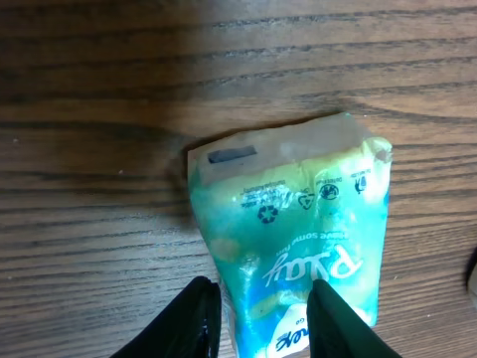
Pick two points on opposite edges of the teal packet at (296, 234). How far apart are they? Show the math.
Real span ~ 4.9 cm
Opposite edges: (214, 259), (387, 207)
Apparent span = sqrt((387 - 214)**2 + (259 - 207)**2) = 181 px
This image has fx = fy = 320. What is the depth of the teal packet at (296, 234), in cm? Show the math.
Depth = focal length * real span / apparent span = 320 * 4.9 / 181 = 8.7 cm
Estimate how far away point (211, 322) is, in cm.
9.0
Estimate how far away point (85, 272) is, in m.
0.104
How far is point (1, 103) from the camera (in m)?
0.076
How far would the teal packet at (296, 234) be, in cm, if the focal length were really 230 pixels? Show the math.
Depth = focal length * real span / apparent span = 230 * 4.9 / 181 = 6.2 cm
